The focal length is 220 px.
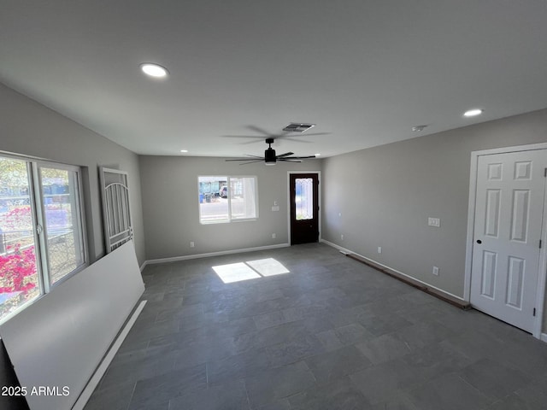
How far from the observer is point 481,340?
2.46 metres

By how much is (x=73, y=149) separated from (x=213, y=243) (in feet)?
12.0

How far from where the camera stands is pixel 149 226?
512cm

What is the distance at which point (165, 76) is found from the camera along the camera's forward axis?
1.48 meters

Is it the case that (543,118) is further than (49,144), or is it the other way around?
(543,118)

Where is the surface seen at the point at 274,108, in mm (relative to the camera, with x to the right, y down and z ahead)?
(12, -926, 2115)

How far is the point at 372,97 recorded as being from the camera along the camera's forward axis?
6.35ft

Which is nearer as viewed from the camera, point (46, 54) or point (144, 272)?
point (46, 54)

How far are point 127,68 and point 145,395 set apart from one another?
8.29ft

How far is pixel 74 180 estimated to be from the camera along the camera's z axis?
8.26ft

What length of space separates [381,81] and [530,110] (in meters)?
2.16

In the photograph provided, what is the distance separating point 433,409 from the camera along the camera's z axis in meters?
1.72

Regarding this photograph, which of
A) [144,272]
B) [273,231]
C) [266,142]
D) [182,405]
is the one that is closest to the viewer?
[182,405]

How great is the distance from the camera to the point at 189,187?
5.34 metres

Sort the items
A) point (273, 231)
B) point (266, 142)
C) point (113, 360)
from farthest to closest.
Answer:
point (273, 231) > point (266, 142) > point (113, 360)

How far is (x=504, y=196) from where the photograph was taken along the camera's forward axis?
2.71 m

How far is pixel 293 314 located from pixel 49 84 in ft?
10.9

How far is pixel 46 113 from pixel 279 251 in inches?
193

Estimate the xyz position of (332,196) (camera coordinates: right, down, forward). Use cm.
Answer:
(163, -25, 615)

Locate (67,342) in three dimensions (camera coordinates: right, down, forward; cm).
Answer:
(-179, 121, 193)

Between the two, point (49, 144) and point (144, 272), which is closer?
point (49, 144)

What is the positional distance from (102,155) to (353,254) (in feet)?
17.1

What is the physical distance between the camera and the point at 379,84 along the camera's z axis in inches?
65.7
